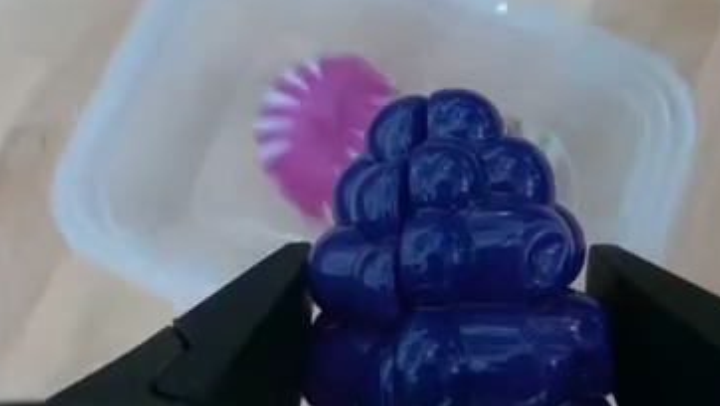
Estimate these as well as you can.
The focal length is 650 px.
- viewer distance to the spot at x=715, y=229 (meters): 0.225
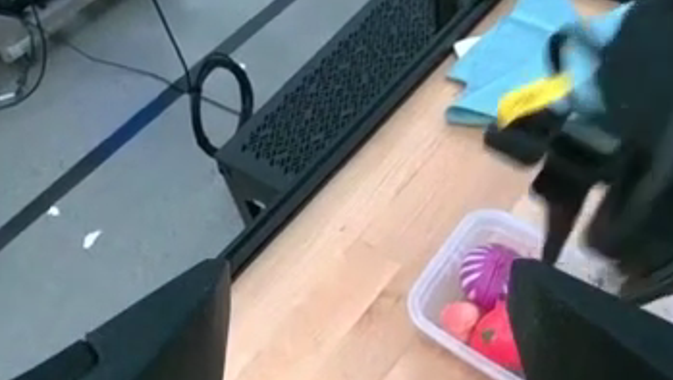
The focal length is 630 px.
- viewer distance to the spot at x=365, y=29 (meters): 1.185
